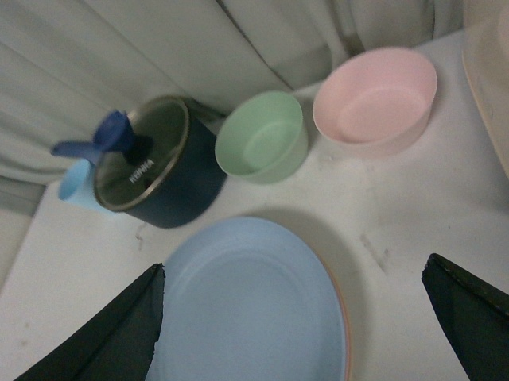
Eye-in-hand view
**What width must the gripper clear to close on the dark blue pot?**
About 4.7 inches

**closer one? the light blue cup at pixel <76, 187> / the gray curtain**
The gray curtain

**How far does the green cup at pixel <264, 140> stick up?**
About 1.8 inches

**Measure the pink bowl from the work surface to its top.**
About 1.7 inches

